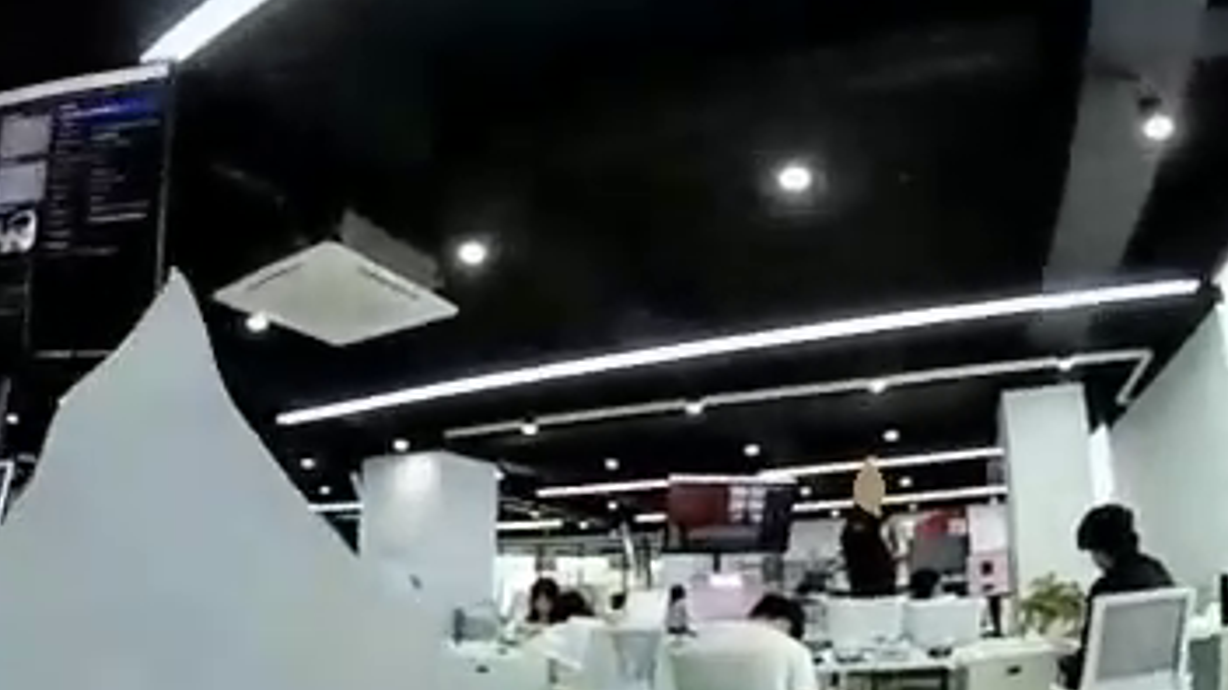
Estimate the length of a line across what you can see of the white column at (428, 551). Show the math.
Actual size ≈ 116.1 cm
Endpoints: (428, 453), (428, 607)
Size in pixels = 607 − 453 = 154 px
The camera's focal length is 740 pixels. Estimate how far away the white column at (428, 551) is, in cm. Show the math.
Distance from the camera = focal length × actual size ÷ size in pixels = 740 × 116.1 ÷ 154 = 557.9 cm
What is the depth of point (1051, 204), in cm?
290.8
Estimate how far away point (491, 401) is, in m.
5.386
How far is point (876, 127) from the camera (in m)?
2.647
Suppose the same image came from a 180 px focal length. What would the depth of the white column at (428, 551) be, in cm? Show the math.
Distance from the camera = focal length × actual size ÷ size in pixels = 180 × 116.1 ÷ 154 = 135.7 cm
